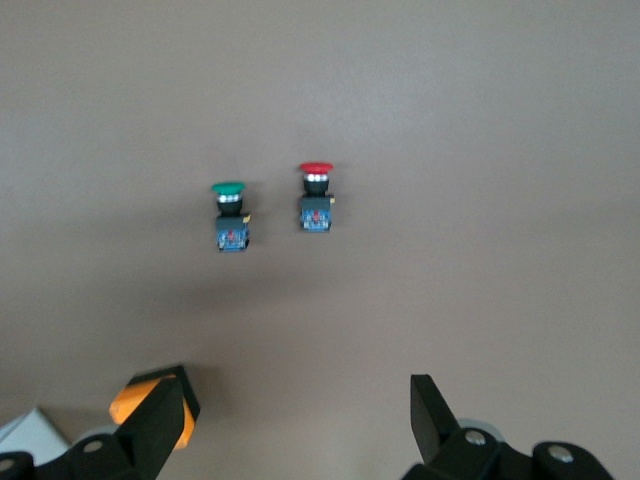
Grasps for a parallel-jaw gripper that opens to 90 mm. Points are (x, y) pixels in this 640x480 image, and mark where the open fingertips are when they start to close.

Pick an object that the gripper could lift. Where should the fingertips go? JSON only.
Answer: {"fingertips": [[293, 196], [342, 196]]}

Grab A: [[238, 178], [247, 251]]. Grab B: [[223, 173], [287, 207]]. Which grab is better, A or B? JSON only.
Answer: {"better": "A", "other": "slips"}

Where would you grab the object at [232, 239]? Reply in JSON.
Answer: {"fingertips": [[210, 216], [258, 215]]}

